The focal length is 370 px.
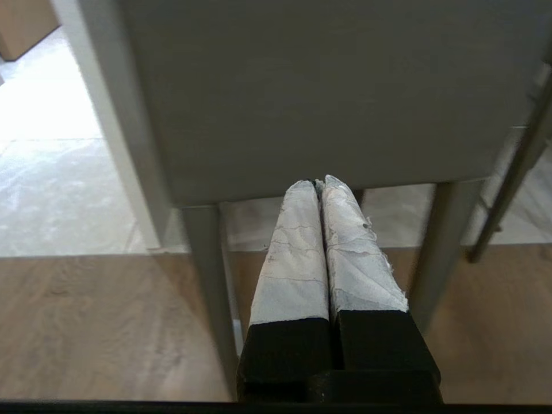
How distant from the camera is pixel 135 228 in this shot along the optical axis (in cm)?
110.1

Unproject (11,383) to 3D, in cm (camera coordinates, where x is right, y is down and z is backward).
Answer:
(-55.2, 37.0, -78.3)

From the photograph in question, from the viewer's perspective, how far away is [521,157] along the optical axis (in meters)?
0.773

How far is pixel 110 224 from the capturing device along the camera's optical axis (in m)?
1.113

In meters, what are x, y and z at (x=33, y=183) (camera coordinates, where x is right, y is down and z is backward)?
(-0.808, -0.079, -1.258)

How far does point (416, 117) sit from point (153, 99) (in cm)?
24.2

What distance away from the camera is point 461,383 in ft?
2.514

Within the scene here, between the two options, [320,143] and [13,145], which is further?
[13,145]

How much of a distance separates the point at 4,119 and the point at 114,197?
78.1 cm

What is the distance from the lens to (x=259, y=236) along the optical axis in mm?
1069

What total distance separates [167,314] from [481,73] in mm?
807

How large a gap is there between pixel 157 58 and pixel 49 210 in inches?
41.85

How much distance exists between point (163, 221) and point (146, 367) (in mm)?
401

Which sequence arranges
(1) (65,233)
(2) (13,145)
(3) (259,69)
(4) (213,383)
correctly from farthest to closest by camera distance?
(2) (13,145), (1) (65,233), (4) (213,383), (3) (259,69)

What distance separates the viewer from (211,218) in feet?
1.383

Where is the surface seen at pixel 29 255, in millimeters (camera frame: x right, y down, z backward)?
(-672, 133, -1028)

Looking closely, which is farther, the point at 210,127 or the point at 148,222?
the point at 148,222

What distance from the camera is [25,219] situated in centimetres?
113.0

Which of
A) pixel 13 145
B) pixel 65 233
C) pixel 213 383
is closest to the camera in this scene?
pixel 213 383

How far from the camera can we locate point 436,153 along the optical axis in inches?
15.49

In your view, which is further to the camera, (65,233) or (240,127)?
(65,233)

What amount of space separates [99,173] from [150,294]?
1.850 feet

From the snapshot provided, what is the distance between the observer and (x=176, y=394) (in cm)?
76.4
